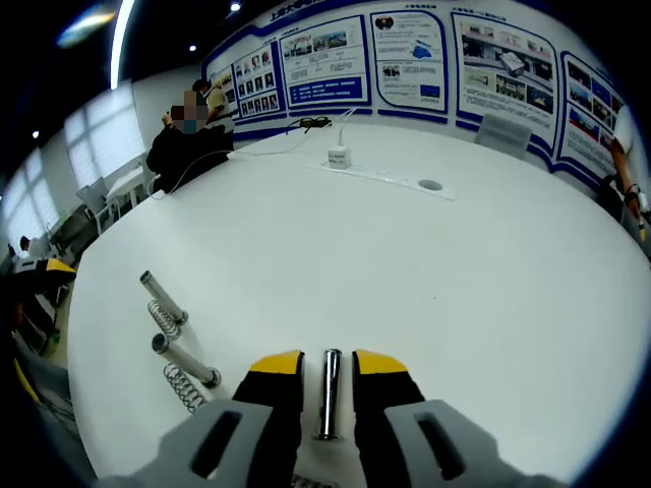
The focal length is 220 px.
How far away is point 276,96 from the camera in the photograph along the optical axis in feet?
7.569

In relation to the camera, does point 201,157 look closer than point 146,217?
No

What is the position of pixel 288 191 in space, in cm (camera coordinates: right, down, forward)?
(-6.4, -9.4, 32.5)

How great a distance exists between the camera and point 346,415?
97 mm

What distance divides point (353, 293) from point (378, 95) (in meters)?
2.202

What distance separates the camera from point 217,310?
162mm

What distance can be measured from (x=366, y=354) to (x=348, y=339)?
1.54 inches

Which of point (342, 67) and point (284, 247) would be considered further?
point (342, 67)

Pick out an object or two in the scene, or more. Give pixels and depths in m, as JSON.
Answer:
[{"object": "pin", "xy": [330, 402], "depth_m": 0.099}]

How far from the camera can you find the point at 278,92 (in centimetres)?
224.4

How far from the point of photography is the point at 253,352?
0.133 metres

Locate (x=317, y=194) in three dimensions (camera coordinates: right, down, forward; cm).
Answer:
(-1.6, -8.3, 30.4)

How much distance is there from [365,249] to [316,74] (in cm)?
257.7

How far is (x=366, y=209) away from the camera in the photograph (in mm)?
261

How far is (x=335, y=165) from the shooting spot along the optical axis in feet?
1.221

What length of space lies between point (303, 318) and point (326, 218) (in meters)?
0.136

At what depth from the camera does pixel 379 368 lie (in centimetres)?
8.6

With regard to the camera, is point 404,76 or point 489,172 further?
point 404,76
